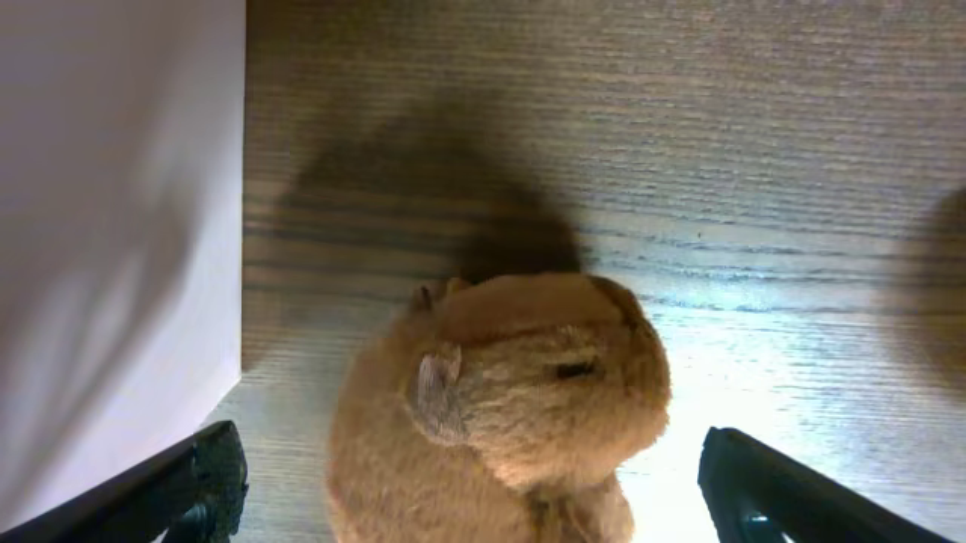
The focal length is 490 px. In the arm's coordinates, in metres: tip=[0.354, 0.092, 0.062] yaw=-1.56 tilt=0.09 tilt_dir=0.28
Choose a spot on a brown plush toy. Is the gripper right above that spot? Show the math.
Brown plush toy: at (504, 398)
Going straight down, the gripper lands at: (479, 418)
Gap right in the picture ≈ 0.006 m
Gap up in the picture ≈ 0.003 m
Picture right, in the arm's axes = (cos(yaw), sin(yaw)) = (cos(-1.56), sin(-1.56)) = (0.011, -1.000)
Picture up, in the arm's axes = (-sin(yaw), cos(yaw)) = (1.000, 0.011)
Move = gap right × picture right + gap up × picture up = 0.006 × (0.011, -1.000) + 0.003 × (1.000, 0.011) = (0.003, -0.006) m
Target = tip + move = (0.354, 0.092) + (0.003, -0.006) = (0.357, 0.086) m
Distance to move = √(0.003² + (-0.006)²) = 0.007 m
Lined up (within 0.02 m)? 0.007 < 0.02, so yes
